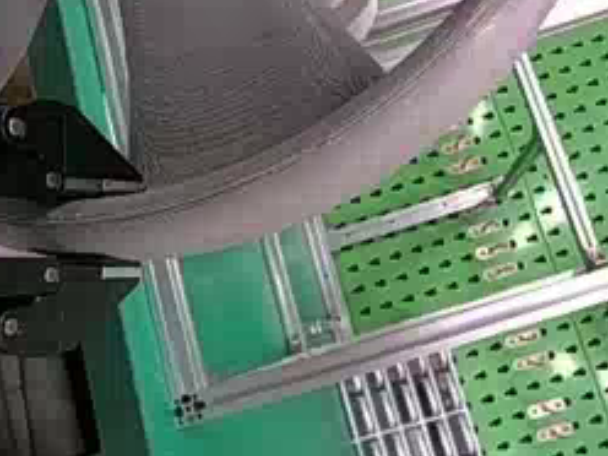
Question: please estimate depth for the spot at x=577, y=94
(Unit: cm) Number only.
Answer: 114.9

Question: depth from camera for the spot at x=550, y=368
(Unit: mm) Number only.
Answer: 1071

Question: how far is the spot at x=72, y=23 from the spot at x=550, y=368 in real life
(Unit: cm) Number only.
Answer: 105.9

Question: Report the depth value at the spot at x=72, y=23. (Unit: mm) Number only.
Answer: 405

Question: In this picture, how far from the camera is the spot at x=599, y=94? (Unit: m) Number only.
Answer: 1.139

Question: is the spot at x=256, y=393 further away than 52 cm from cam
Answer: no

